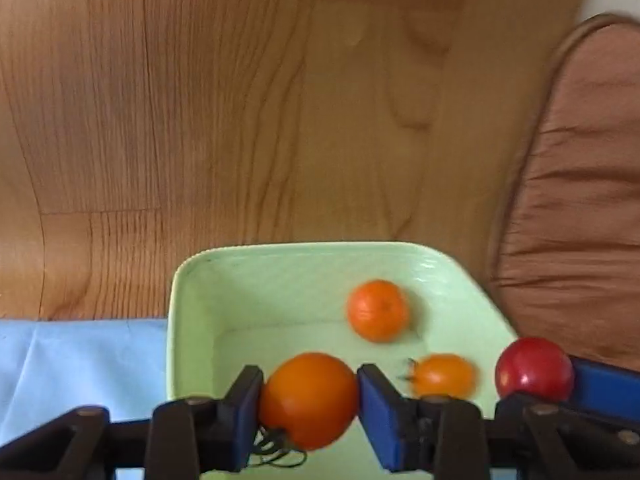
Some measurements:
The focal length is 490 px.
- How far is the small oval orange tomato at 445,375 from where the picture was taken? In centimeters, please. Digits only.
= 22.8
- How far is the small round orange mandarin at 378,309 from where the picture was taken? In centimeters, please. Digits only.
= 26.6
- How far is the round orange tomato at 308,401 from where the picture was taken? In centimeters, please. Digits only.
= 13.3
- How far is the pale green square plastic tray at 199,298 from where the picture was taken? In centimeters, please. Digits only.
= 26.1
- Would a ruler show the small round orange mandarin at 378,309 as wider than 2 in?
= No.
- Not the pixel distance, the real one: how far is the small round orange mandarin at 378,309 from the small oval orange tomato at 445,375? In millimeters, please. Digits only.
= 56
